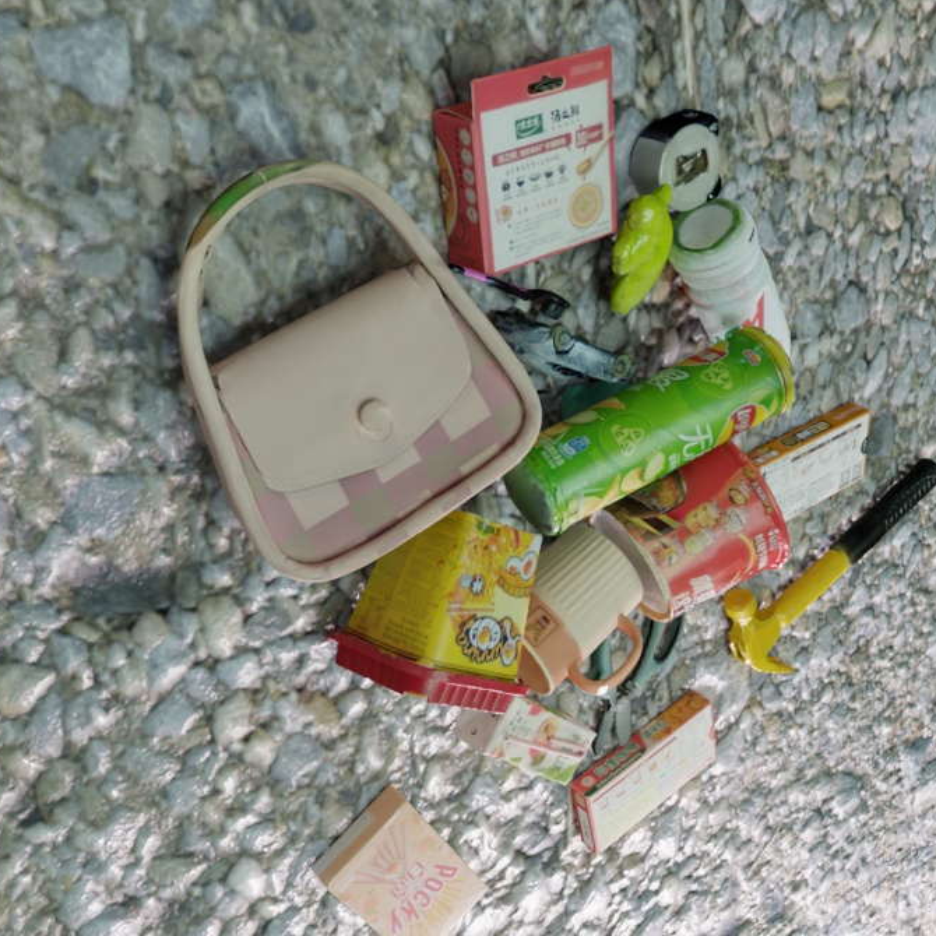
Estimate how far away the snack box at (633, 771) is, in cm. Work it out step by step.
Edge pixels: (575, 824), (713, 716)
Real size ≈ 16.0 cm
Apparent size = sqrt((713 - 575)^2 + (824 - 716)^2) = 175 px
Focal length ≈ 1280 px
Distance from the camera = focal length * real size / apparent size = 1280 * 16.0 / 175 = 117.0 cm
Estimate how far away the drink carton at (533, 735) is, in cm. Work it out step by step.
Edge pixels: (463, 712), (577, 769)
Real size ≈ 10.2 cm
Apparent size = sqrt((577 - 463)^2 + (769 - 712)^2) = 127 px
Distance from the camera = focal length * real size / apparent size = 1280 * 10.2 / 127 = 102.8 cm
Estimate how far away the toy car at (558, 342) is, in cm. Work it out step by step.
Edge pixels: (488, 316), (634, 374)
Real size ≈ 11.0 cm
Apparent size = sqrt((634 - 488)^2 + (374 - 316)^2) = 157 px
Distance from the camera = focal length * real size / apparent size = 1280 * 11.0 / 157 = 89.7 cm
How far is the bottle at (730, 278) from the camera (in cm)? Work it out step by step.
Edge pixels: (736, 202), (790, 358)
Real size ≈ 12.9 cm
Apparent size = sqrt((790 - 736)^2 + (358 - 202)^2) = 165 px
Distance from the camera = focal length * real size / apparent size = 1280 * 12.9 / 165 = 100.1 cm
